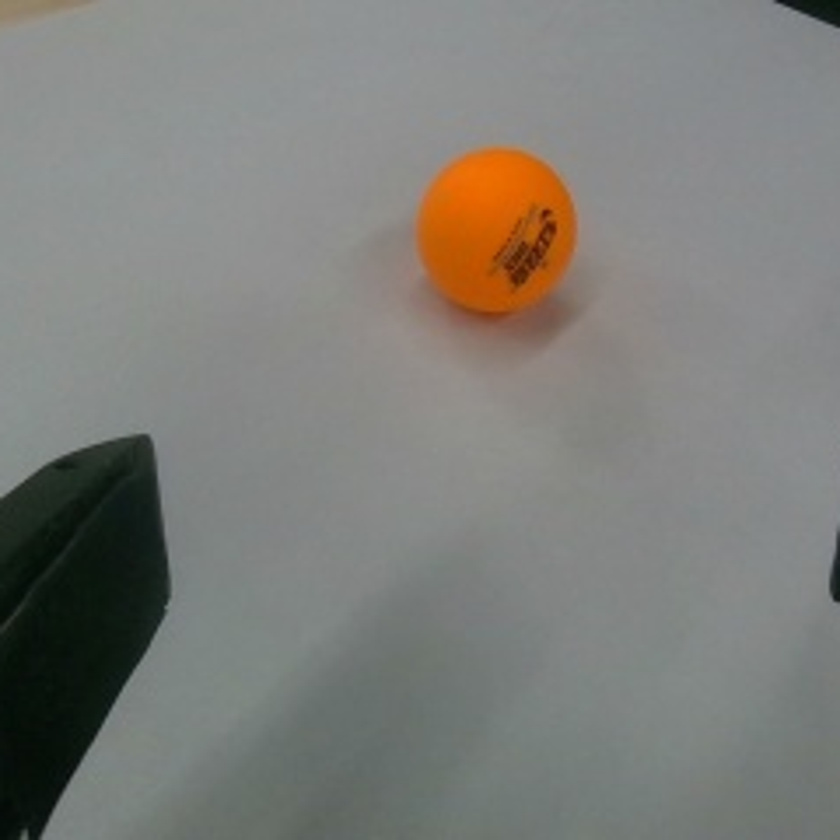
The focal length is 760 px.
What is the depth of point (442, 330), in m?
0.20
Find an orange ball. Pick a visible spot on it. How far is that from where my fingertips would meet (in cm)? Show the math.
Where the fingertips would meet: pixel (488, 470), depth ~ 11.4 cm
Orange ball: pixel (498, 218), depth ~ 17.4 cm
Ahead = object depth - fingertip depth = 17.4 - 11.4 = 6.0 cm
Right of the fingertips ~ 0.7 cm
Down from the fingertips ~ -5.4 cm
Straight-line distance = sqrt(ahead**2 + right**2 + down**2) = sqrt(6.0**2 + 0.7**2 + (-5.4)**2) = 8.1 cm
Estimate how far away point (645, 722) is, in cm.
13.9
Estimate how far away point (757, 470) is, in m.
0.18
